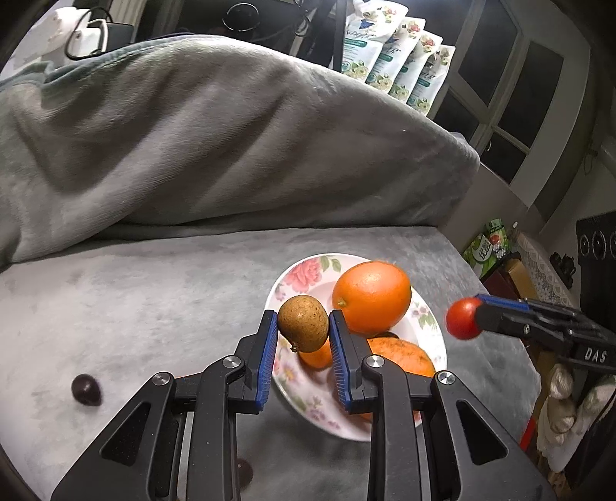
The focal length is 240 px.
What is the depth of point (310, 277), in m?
0.219
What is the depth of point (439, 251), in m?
0.386
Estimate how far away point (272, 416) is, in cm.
14.2
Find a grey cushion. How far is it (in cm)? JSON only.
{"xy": [120, 313], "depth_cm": 15.0}
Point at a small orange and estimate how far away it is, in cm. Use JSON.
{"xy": [370, 293], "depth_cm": 17.9}
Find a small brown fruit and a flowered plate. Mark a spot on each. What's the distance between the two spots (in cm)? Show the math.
Small brown fruit: at (302, 317), depth ≈ 11.0 cm
Flowered plate: at (308, 390), depth ≈ 14.8 cm
Difference in the image plane ≈ 6.5 cm
Depth difference = 14.8 - 11.0 = 3.8 cm
Total distance = sqrt(difference in the image plane^2 + depth difference^2) = sqrt(6.5^2 + 3.8^2) = 7.5 cm
